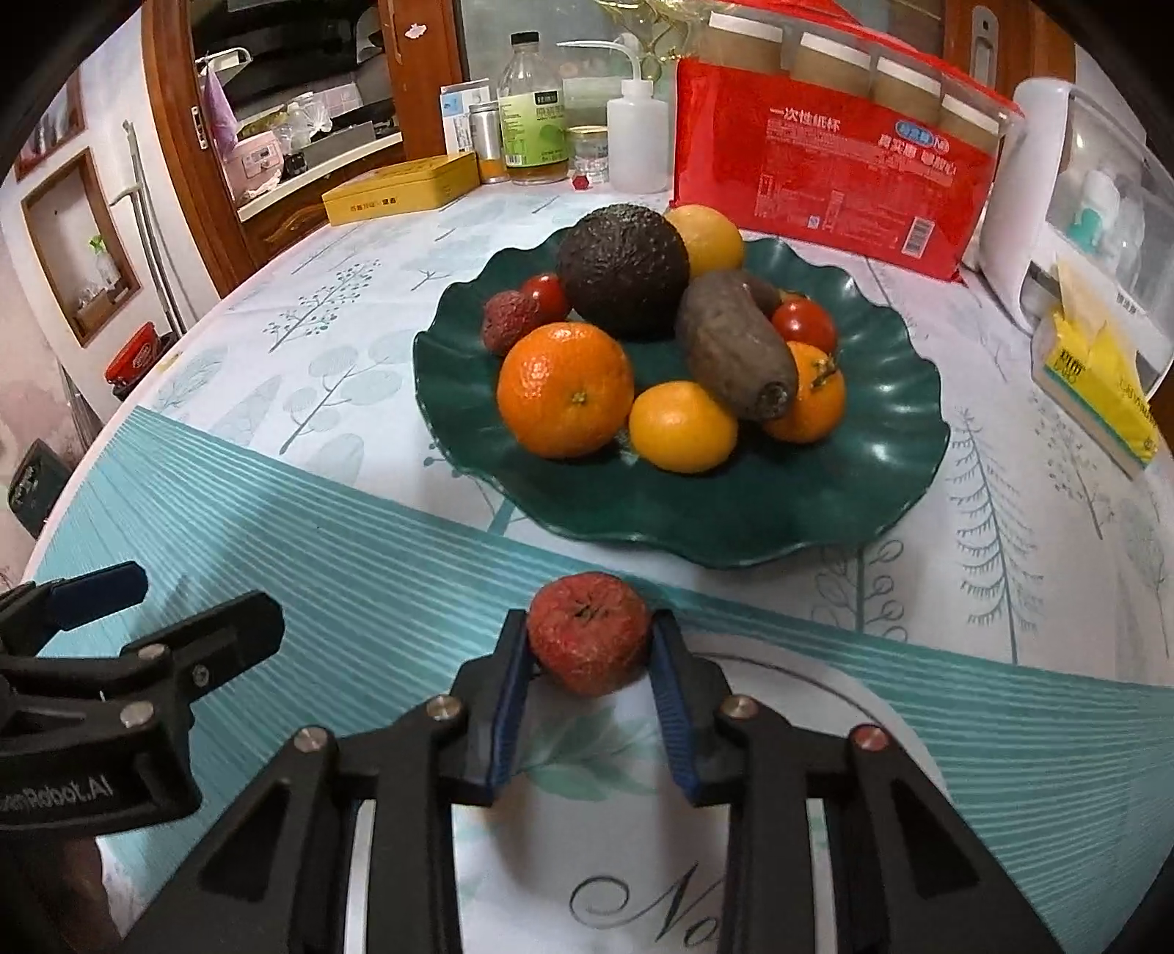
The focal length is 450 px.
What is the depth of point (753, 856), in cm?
4.4
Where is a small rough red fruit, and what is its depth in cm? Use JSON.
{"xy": [588, 621], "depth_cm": 10.5}
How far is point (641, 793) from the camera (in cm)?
10.2
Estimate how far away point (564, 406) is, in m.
0.135
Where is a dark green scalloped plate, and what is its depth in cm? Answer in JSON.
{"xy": [776, 498], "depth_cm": 14.4}
